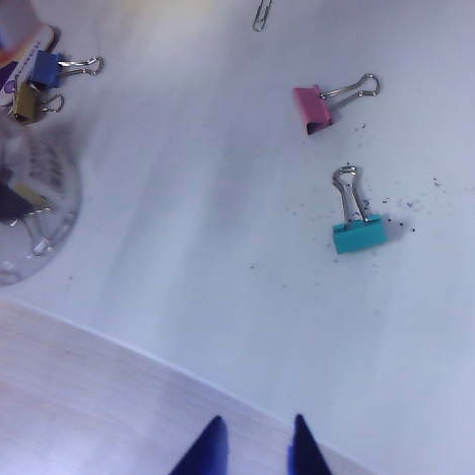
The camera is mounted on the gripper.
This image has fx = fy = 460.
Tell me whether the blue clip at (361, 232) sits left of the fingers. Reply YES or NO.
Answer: NO.
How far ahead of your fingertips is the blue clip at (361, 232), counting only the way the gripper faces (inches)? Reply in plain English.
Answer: The axial distance from the jaws to the blue clip at (361, 232) is 5.3 in.
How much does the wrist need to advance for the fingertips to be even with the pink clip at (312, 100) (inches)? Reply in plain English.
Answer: In the gripper's forward direction, the gap from the tips to the pink clip at (312, 100) measures 8.0 in.
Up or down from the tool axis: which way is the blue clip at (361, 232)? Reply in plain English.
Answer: In gripper coordinates, pointing straight at the blue clip at (361, 232) requires the gripper to move down.
